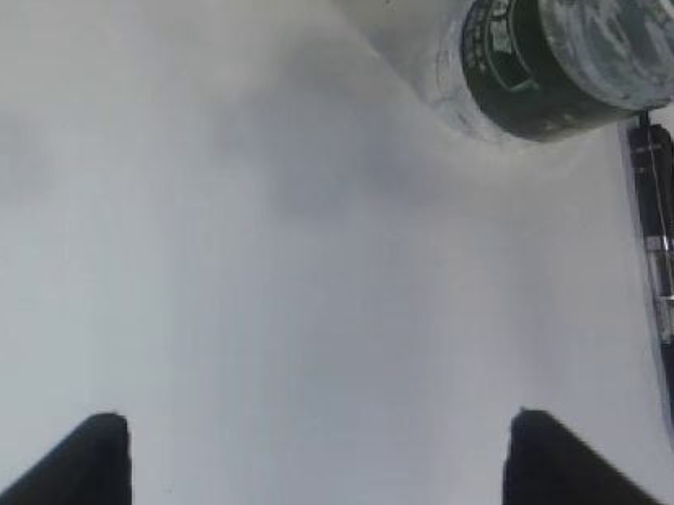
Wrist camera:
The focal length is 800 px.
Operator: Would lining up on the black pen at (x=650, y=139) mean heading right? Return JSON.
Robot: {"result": true}
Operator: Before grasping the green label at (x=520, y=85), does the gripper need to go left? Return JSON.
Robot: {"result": false}
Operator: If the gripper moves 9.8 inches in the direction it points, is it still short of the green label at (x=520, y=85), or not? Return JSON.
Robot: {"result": false}
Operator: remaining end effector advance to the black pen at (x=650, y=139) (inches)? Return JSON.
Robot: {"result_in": 8.0}
